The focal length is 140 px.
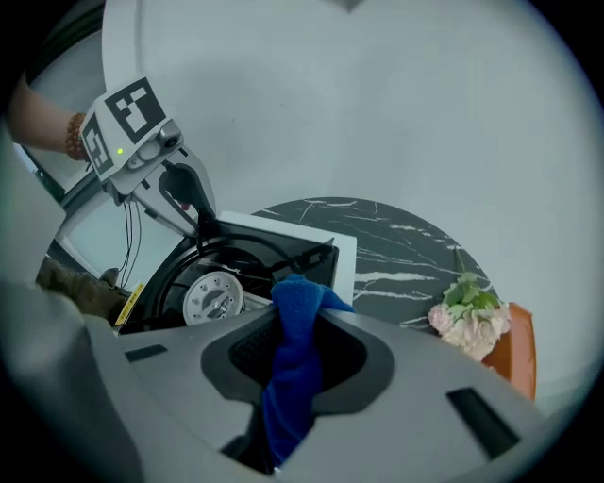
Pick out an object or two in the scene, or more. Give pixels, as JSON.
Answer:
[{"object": "blue cloth", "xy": [294, 378]}]

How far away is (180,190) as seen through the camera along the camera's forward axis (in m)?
0.168

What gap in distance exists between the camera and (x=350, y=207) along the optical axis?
372 millimetres

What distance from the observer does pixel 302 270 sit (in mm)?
146

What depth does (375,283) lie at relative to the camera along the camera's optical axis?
225 millimetres

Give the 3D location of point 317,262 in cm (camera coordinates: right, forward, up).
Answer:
(1.6, 15.3, -2.7)

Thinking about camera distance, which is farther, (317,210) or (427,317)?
(317,210)

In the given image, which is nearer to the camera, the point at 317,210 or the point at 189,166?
the point at 189,166

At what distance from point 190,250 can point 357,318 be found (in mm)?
208

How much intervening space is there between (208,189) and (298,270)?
172 mm

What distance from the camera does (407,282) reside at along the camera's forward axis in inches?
8.81

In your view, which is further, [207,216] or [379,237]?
[379,237]

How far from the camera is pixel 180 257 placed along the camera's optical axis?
0.157 metres

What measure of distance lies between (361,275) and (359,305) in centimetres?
5.3

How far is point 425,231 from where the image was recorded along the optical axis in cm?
31.6

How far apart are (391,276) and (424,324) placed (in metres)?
0.102

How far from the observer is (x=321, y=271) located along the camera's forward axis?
0.484 feet

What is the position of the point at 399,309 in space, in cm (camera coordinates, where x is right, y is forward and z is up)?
(15.8, 19.2, -11.7)
